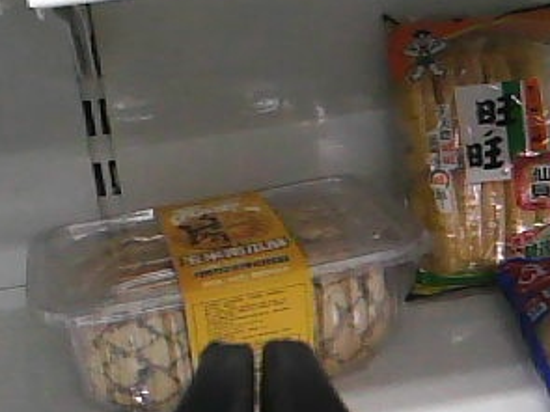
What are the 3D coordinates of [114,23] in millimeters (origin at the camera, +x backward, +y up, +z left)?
(-667, 134, 117)

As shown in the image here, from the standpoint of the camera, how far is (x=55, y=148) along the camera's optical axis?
2.273 feet

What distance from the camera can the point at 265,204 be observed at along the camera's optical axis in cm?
61.3

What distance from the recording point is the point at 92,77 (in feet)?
2.23

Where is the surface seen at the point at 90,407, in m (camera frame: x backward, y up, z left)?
(-0.580, -0.126, 0.115)

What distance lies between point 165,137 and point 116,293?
207 mm

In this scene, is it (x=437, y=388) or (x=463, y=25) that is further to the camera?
(x=463, y=25)

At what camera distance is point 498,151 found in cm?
66.0

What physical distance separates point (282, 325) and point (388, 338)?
0.367 feet

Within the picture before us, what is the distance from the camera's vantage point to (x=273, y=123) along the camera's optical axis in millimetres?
709

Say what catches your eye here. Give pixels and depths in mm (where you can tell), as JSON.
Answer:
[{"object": "clear cookie tray", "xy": [219, 286]}, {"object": "upright snack pack", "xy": [487, 144], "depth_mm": 660}]

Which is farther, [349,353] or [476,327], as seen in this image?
[476,327]

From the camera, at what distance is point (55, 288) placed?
535 millimetres

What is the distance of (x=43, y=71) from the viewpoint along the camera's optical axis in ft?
2.21

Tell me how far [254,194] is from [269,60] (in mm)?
118

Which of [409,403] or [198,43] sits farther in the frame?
[198,43]

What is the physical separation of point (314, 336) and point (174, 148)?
0.23 m

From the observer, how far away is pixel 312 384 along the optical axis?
0.10 meters
